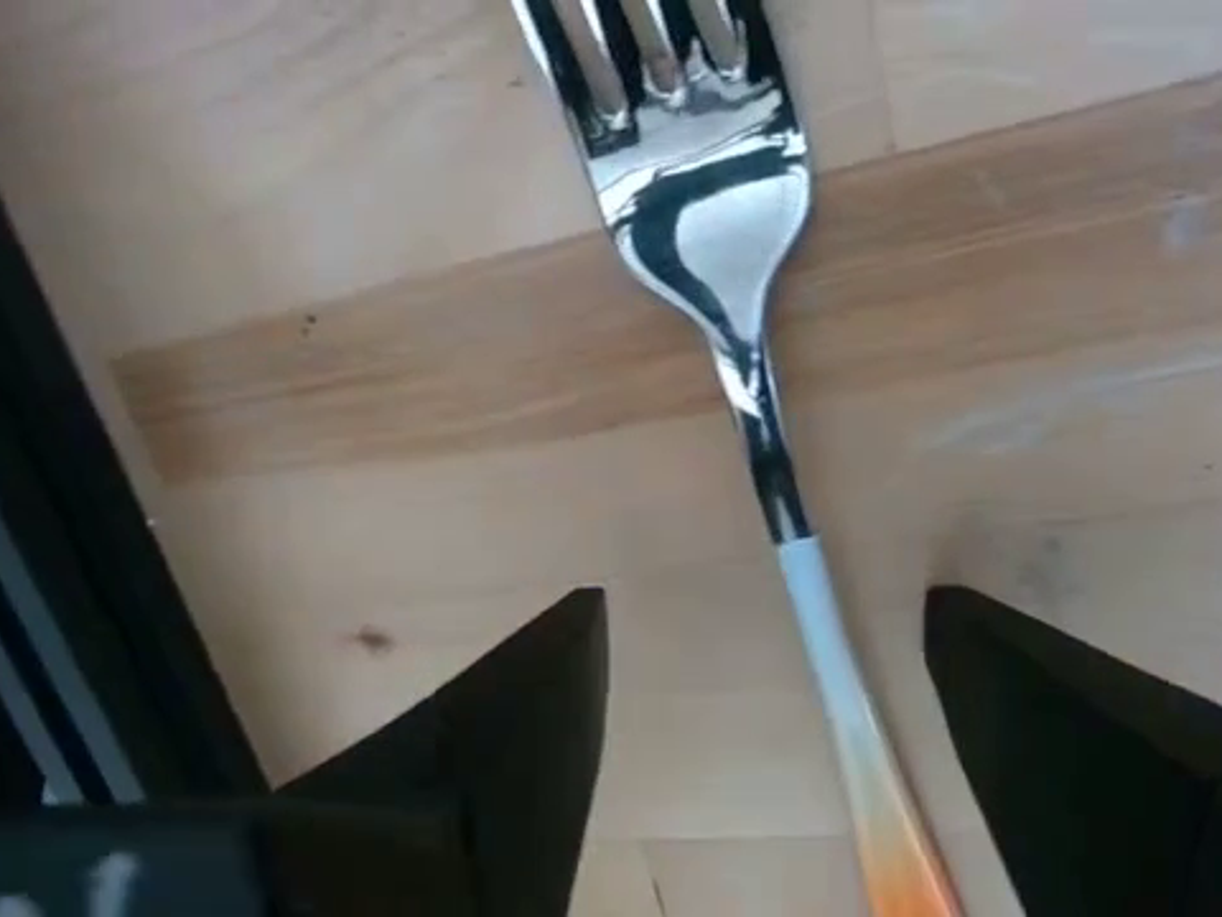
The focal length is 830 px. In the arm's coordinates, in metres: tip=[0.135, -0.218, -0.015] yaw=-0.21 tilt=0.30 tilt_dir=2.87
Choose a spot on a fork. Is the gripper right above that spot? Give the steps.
Fork: pixel (665, 75)
Going straight down, the gripper lands at: (762, 610)
Offset right in the image ≈ -0.012 m
Offset up in the image ≈ 0.065 m
Image right, in the arm's axes = (cos(yaw), sin(yaw)) = (cos(-0.21), sin(-0.21)) = (0.978, -0.208)
Image up, in the arm's axes = (-sin(yaw), cos(yaw)) = (0.208, 0.978)
Move = offset right × image right + offset up × image up = -0.012 × (0.978, -0.208) + 0.065 × (0.208, 0.978) = (0.002, 0.066) m
New position = tip + move = (0.135, -0.218) + (0.002, 0.066) = (0.137, -0.152) m
Length of the move = √(0.002² + 0.066²) = 0.066 m
Lined up (within 0.02 m)? 0.066 ≥ 0.02, so no
